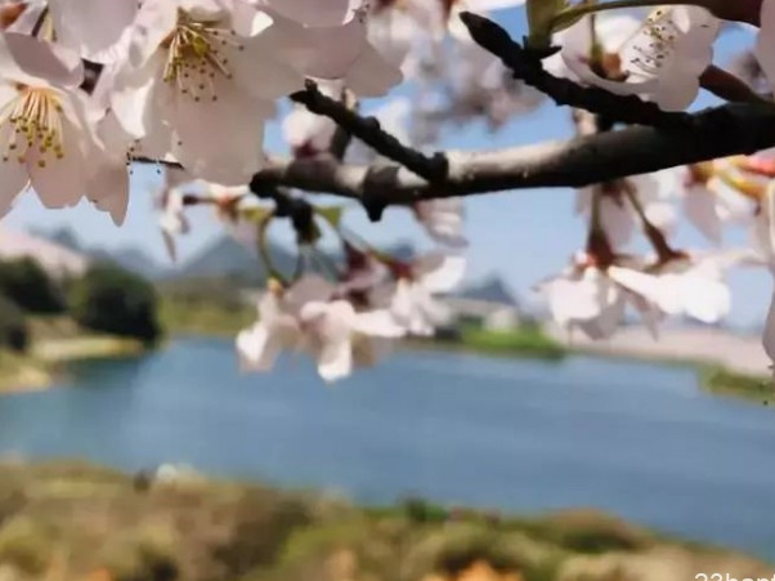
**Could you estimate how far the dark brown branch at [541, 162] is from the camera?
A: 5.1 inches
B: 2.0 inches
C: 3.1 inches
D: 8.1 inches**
D

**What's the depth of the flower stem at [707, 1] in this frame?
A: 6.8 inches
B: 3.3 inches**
A

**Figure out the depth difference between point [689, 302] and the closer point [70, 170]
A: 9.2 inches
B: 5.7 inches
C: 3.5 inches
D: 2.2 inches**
C

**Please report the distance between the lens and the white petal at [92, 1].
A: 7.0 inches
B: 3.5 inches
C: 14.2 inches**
A

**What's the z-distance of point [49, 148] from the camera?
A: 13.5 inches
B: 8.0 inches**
B

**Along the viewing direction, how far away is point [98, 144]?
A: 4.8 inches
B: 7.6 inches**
B

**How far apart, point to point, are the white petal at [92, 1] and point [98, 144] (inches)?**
1.0 inches

